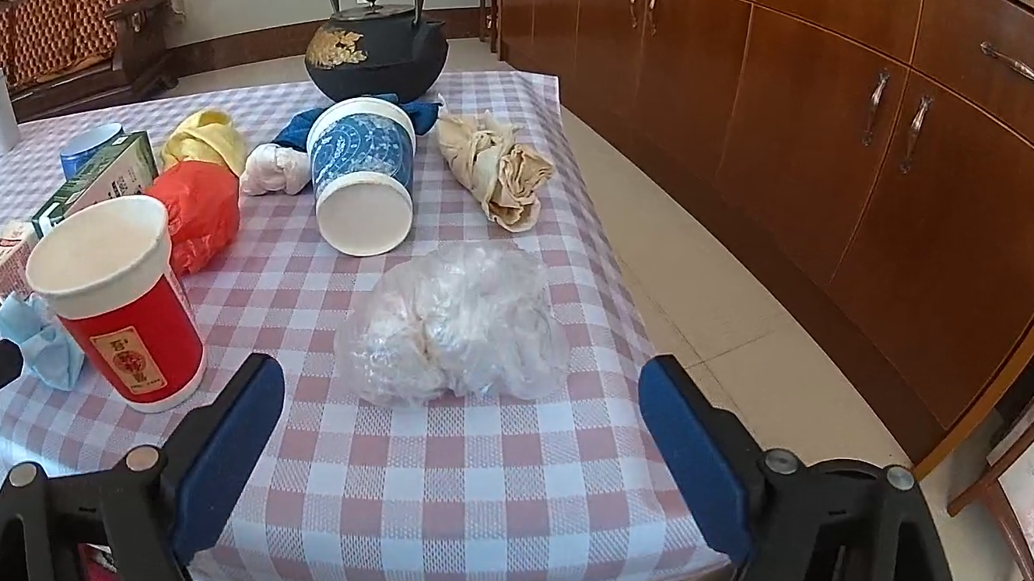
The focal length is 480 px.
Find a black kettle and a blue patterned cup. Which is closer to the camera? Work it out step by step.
Black kettle: pixel (369, 49), depth ≈ 41.4 cm
Blue patterned cup: pixel (361, 148), depth ≈ 26.1 cm
Depths: 26.1 < 41.4
Closer: blue patterned cup
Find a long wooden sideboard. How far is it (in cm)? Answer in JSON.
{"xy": [858, 102], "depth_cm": 57.6}
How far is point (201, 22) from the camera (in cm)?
224.9
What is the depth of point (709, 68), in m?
0.942
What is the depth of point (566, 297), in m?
0.236
